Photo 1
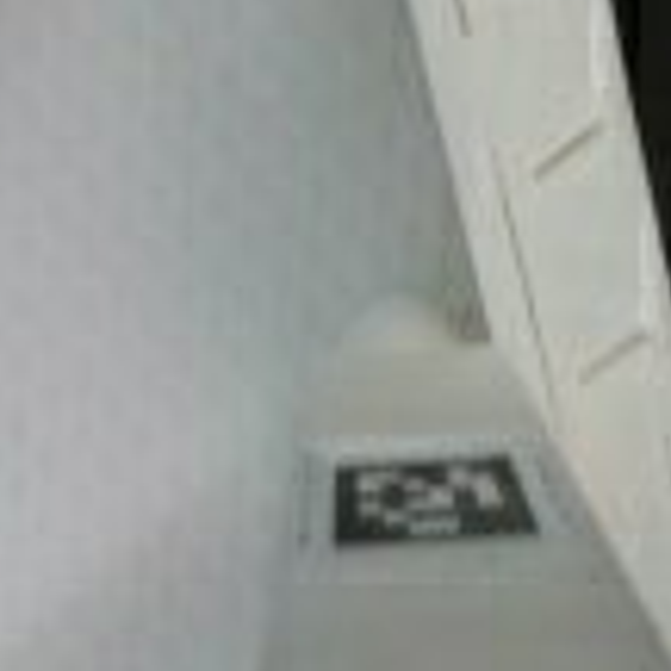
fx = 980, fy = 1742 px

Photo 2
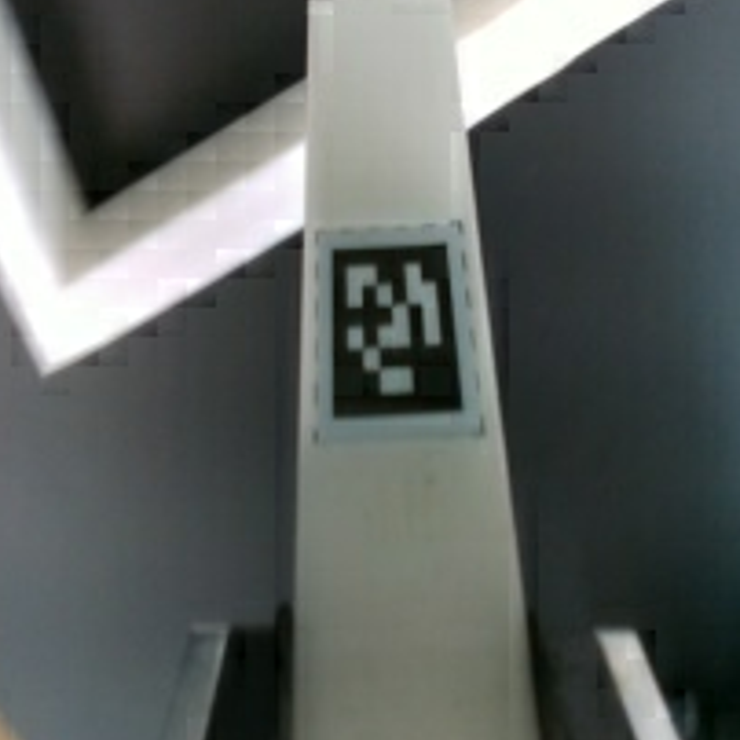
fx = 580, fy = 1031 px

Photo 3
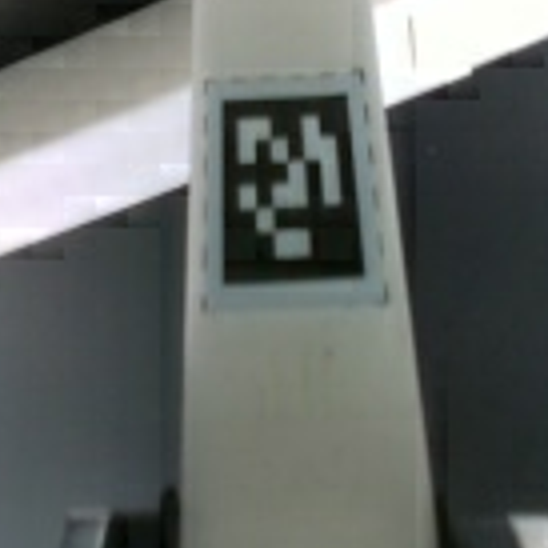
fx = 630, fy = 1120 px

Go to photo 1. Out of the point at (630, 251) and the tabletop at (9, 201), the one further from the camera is the tabletop at (9, 201).
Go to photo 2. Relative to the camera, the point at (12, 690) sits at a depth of 382 millimeters.
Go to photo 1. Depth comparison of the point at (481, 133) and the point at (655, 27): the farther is the point at (655, 27).
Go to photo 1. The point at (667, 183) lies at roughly 178 millimeters from the camera.
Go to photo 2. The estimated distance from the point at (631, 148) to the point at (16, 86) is 266 millimeters.
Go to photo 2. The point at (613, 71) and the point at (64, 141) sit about 240 millimeters from each other.
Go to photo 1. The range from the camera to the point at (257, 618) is 189 millimeters.
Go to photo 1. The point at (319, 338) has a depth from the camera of 182 millimeters.
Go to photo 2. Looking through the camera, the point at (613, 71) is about 259 millimeters away.
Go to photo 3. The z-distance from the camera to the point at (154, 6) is 203 millimeters.
